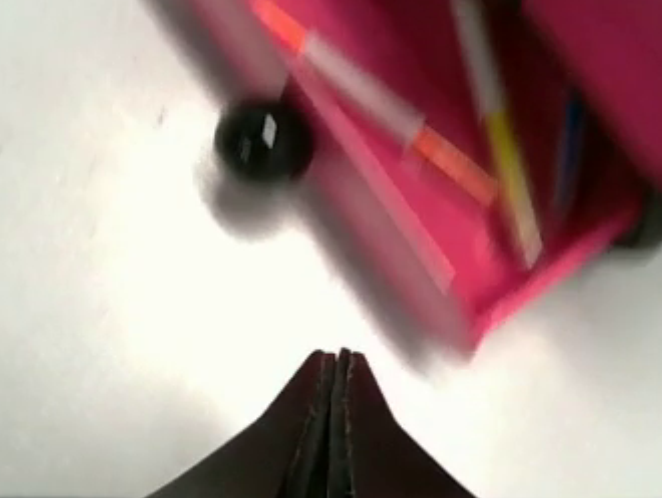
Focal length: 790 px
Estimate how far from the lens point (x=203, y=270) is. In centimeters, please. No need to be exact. 27 cm
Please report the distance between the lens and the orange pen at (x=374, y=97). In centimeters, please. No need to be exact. 27 cm
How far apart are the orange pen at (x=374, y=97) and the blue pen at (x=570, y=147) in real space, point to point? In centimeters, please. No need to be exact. 7 cm
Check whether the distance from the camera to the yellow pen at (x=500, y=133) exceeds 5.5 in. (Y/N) Y
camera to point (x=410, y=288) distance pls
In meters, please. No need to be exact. 0.25 m
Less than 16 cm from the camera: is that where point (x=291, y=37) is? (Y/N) N
